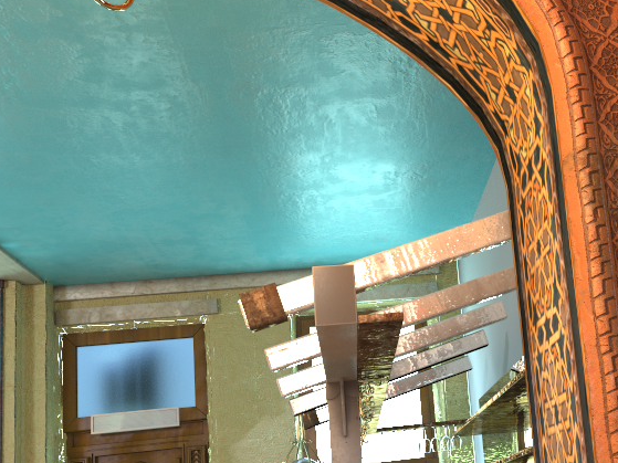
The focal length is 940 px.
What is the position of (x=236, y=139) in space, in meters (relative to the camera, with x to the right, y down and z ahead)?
(-0.53, -0.68, 7.50)

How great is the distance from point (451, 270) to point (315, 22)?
580 cm

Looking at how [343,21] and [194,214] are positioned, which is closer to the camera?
[343,21]

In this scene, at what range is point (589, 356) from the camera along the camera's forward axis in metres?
3.03

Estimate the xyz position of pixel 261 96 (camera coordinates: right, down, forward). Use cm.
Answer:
(-31, -92, 679)

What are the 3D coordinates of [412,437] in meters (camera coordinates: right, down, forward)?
(1.21, 2.36, 10.72)

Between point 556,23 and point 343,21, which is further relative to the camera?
point 343,21

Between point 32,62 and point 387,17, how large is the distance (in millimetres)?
2656

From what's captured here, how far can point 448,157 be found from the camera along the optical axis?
800cm

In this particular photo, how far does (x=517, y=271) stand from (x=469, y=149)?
3.74 meters

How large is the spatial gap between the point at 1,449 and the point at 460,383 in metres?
4.78

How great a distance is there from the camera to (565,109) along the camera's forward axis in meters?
3.27

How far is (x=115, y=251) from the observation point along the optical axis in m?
10.1

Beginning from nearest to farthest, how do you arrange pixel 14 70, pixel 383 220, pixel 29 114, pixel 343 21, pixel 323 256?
1. pixel 343 21
2. pixel 14 70
3. pixel 29 114
4. pixel 383 220
5. pixel 323 256

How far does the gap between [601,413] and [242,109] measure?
4.52 m

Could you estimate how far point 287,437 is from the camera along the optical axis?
1069 cm

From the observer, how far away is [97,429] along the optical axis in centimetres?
1089

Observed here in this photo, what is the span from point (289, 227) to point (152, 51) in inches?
146

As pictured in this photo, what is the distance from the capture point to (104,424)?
35.7ft

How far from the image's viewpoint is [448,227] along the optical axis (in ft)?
32.5

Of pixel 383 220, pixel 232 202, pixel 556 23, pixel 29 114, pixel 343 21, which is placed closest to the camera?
pixel 556 23

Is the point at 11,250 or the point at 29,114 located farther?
the point at 11,250

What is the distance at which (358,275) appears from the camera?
444 centimetres
